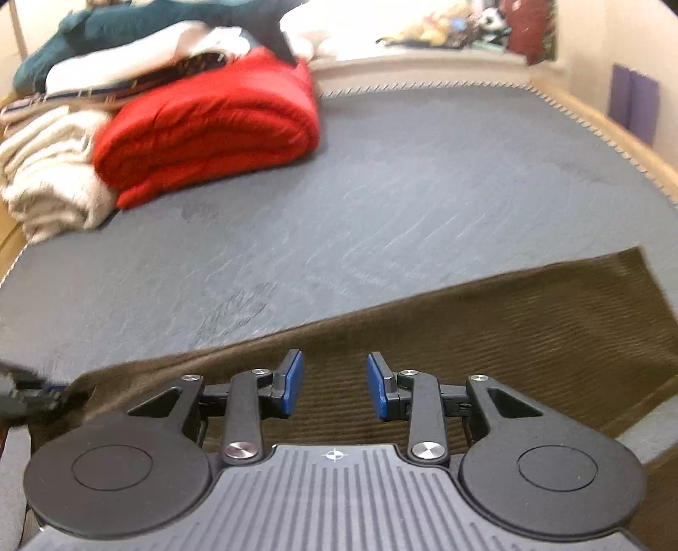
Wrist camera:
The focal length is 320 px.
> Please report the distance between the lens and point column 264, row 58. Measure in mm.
630 millimetres
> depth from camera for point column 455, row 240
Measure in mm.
426 millimetres
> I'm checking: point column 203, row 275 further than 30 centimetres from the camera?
Yes
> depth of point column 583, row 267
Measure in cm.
33.6 centimetres
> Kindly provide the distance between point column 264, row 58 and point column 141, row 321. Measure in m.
0.668 metres
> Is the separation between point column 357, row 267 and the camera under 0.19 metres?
No
